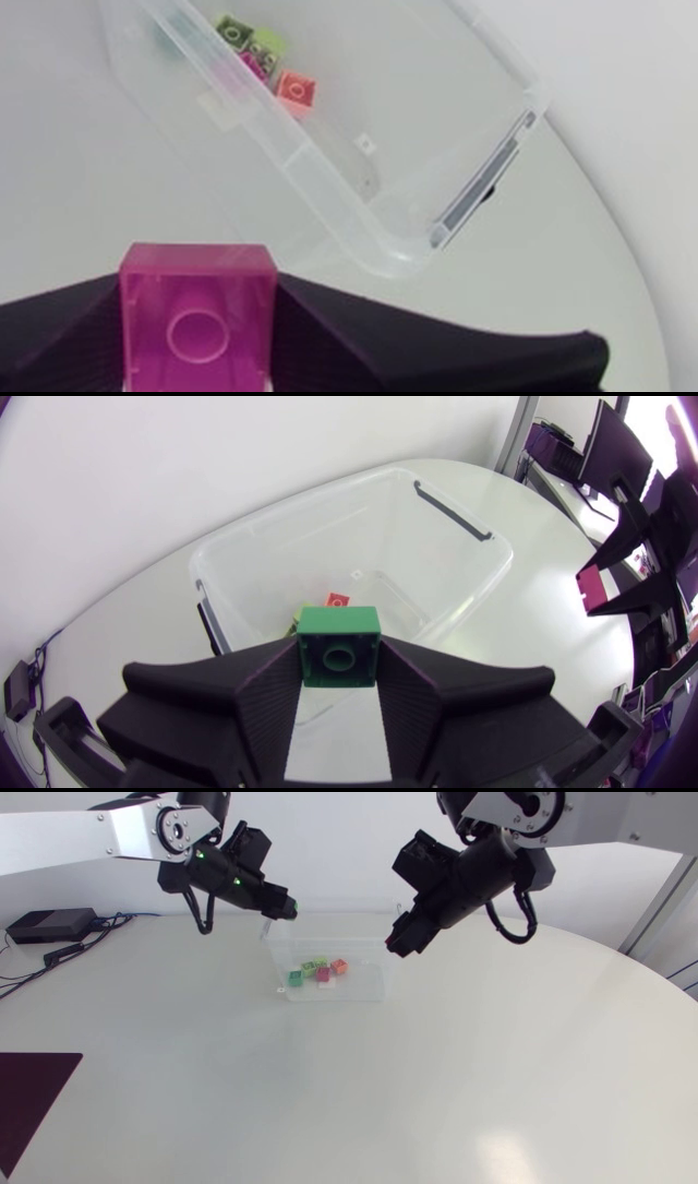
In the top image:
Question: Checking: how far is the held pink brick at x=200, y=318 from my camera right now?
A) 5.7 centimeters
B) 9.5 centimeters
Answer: B

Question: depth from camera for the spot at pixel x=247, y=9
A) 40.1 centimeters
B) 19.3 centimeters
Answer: A

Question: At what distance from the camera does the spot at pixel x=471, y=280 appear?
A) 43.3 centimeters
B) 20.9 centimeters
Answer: A

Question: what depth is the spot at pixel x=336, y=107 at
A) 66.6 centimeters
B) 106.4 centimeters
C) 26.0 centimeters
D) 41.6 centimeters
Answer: D

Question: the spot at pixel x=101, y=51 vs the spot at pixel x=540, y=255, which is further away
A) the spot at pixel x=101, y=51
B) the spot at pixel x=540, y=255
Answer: B

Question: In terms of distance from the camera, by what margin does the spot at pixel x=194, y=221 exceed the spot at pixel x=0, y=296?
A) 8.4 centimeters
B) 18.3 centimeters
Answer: A

